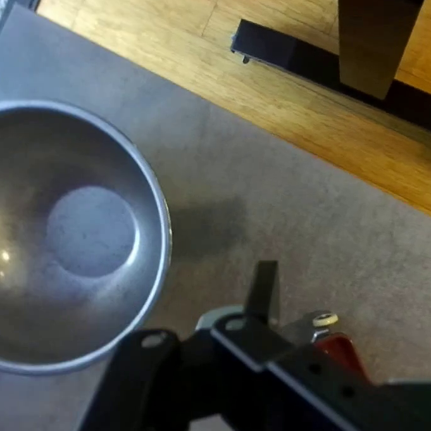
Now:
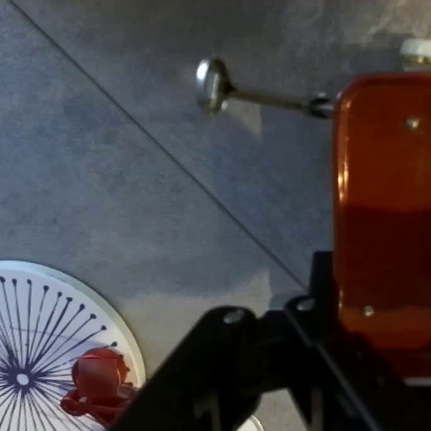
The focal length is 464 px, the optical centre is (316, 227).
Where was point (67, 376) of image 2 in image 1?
out of view
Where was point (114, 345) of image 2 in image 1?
out of view
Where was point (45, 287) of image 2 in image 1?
out of view
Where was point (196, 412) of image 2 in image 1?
on the gripper
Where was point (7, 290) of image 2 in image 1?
out of view
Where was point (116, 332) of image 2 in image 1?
out of view
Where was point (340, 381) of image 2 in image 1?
on the gripper
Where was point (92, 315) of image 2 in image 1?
out of view
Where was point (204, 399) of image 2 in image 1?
on the gripper
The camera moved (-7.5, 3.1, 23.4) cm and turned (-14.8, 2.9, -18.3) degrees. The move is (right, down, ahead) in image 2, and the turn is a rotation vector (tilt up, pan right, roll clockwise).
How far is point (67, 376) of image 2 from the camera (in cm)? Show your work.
In image 1: out of view, so can't triangulate
Depth by eye ≈ 20.9 cm
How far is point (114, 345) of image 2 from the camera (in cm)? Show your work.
In image 1: out of view, so can't triangulate
Depth by eye ≈ 20.2 cm
